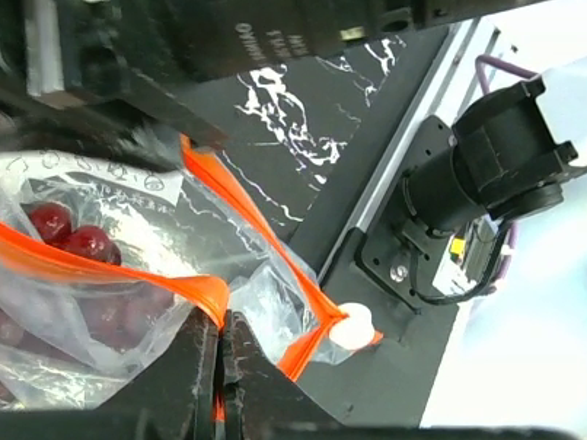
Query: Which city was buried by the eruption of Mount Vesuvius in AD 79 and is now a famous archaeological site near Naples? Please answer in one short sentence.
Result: The city was Pompeii.
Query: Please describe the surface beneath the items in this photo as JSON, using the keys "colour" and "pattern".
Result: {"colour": "black", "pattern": "white marble-like veins"}
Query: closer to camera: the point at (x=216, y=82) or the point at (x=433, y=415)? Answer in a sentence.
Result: The nearer one is the point at (x=216, y=82).
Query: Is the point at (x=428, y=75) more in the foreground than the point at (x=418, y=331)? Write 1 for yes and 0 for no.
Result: 0
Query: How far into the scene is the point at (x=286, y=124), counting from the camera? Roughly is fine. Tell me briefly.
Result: Roughly 19 in.
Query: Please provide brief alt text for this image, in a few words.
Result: Robotic gripper at an orange-edged bag of red fruit
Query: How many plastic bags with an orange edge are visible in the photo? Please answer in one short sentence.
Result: There is one plastic bag with an orange edge.
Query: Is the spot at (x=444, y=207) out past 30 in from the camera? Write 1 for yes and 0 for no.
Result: 0
